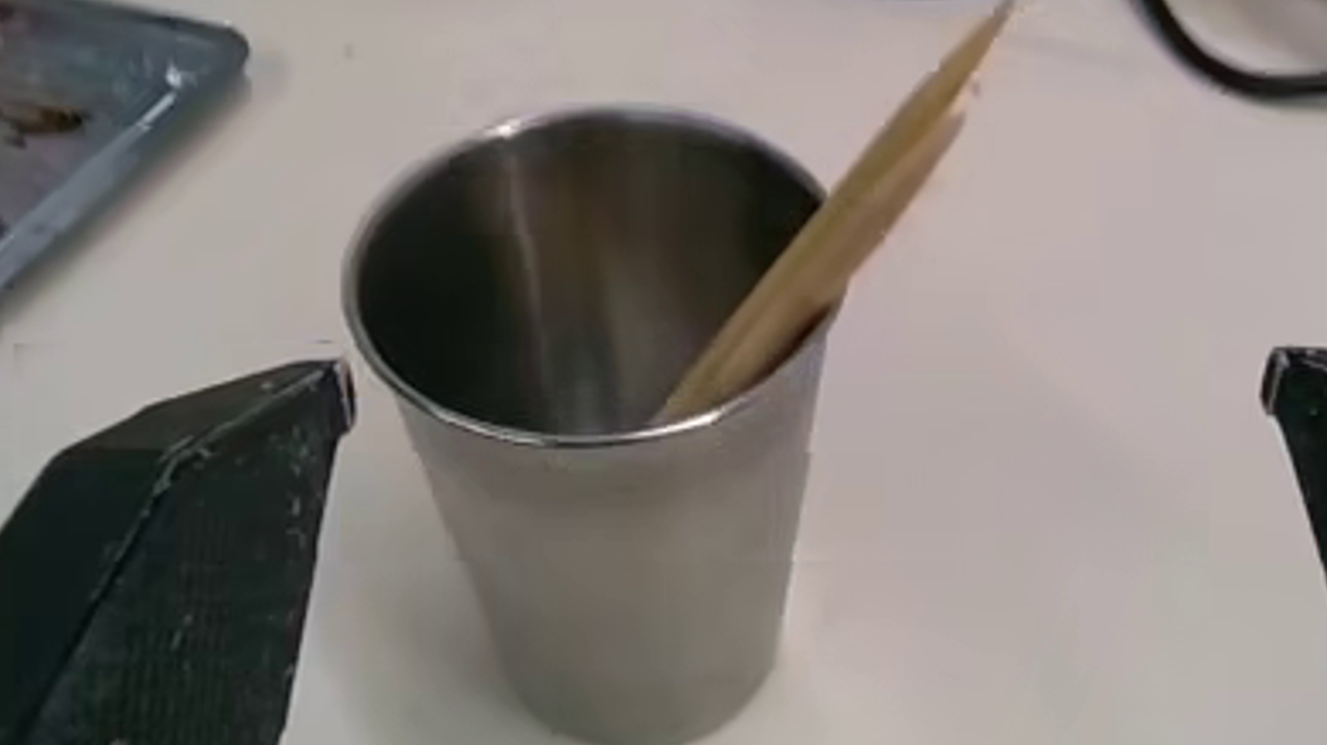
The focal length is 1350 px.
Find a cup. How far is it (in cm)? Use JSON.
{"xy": [600, 464], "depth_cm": 16.2}
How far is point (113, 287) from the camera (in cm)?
30.4
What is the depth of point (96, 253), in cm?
31.2
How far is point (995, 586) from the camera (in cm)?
23.6
